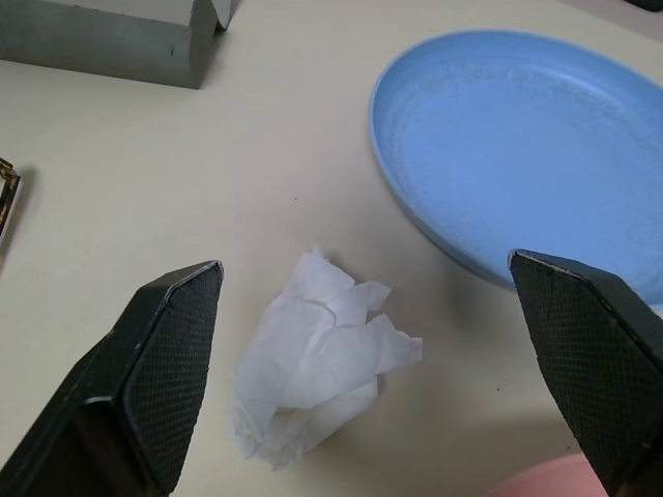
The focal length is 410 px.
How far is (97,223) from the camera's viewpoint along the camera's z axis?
184 millimetres

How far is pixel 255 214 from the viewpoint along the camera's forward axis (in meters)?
0.20

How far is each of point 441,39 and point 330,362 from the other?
21.7 centimetres

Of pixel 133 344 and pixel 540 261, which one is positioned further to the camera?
pixel 540 261

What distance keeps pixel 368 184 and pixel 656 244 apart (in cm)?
15.1

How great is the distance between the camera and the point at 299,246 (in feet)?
0.62

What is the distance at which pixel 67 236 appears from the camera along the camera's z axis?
0.18 m

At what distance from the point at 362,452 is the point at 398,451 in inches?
0.51

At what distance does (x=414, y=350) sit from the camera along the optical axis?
0.522 ft

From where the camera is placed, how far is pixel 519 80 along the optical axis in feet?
0.90

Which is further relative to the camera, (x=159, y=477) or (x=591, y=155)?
(x=591, y=155)

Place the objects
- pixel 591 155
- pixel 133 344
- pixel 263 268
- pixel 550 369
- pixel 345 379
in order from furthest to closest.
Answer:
pixel 591 155 > pixel 263 268 > pixel 345 379 > pixel 550 369 > pixel 133 344

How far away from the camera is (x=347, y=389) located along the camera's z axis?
139 millimetres

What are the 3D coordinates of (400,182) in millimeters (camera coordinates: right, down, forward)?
(37, -33, 206)

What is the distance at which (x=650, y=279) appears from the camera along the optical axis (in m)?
0.19

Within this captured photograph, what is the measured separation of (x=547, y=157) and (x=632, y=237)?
2.47 inches

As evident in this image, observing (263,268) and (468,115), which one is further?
(468,115)

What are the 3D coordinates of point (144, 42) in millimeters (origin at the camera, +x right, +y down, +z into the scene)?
(-99, -112, 221)

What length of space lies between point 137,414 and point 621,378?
0.246 feet

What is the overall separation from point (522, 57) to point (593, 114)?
60mm

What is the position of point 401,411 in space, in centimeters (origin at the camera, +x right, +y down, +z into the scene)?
(2.8, 6.0, 15.0)

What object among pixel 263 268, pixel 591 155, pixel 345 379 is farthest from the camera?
pixel 591 155

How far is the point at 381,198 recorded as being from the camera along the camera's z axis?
8.28 inches
